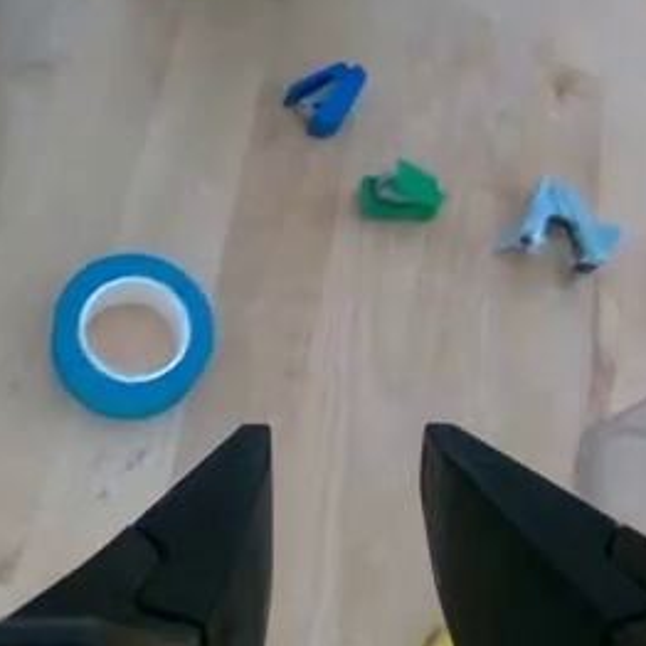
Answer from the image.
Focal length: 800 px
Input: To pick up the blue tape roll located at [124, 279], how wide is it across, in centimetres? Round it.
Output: 6 centimetres, roughly.
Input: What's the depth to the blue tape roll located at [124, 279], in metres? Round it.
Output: About 0.31 metres from the camera.
